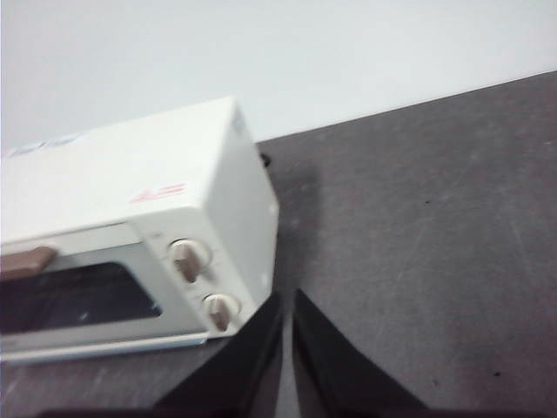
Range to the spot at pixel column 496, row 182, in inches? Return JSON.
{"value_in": 20.7}

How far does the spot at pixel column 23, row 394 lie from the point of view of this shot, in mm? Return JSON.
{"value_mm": 459}

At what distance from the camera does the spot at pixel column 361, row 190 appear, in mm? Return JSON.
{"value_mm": 589}

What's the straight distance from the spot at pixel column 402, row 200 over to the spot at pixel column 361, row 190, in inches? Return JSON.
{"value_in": 2.6}

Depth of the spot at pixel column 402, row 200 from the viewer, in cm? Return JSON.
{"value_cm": 54.7}

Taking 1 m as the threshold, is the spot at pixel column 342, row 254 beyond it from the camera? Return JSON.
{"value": false}

